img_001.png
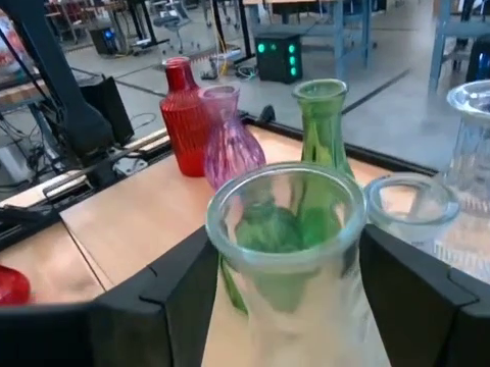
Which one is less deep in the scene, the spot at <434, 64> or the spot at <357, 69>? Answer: The spot at <434, 64>.
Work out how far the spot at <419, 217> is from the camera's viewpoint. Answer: Around 13.4 centimetres.
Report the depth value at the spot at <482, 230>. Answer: Around 16.5 centimetres.
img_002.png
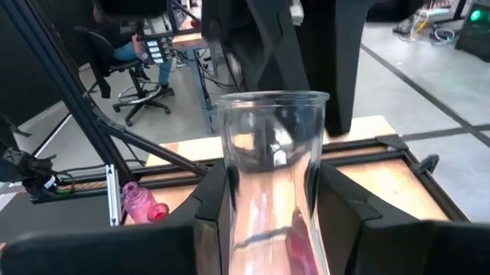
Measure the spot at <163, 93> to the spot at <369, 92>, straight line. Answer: Around 220.0 centimetres.
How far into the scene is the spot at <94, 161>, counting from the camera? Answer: Around 206.4 centimetres.
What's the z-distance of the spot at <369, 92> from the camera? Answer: Around 254.9 centimetres.
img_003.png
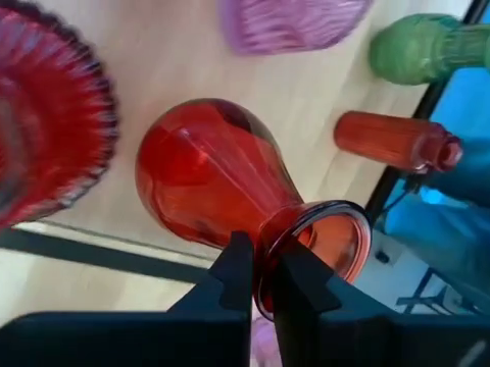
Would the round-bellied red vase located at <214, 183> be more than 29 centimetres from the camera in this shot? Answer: No.
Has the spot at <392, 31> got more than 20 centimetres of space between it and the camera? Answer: Yes.
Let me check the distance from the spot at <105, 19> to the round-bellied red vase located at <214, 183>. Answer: Around 23.1 centimetres.
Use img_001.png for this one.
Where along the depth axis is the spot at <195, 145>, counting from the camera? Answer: Around 37.7 centimetres.
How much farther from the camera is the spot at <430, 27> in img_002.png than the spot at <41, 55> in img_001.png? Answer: 310.6 centimetres.
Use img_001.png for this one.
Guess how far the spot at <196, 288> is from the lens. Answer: Around 6.3 centimetres.
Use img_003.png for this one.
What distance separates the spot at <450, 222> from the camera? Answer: Around 87.5 centimetres.
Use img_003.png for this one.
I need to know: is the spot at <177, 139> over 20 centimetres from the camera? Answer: No.
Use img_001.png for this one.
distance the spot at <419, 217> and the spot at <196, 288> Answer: Around 10.9 centimetres.
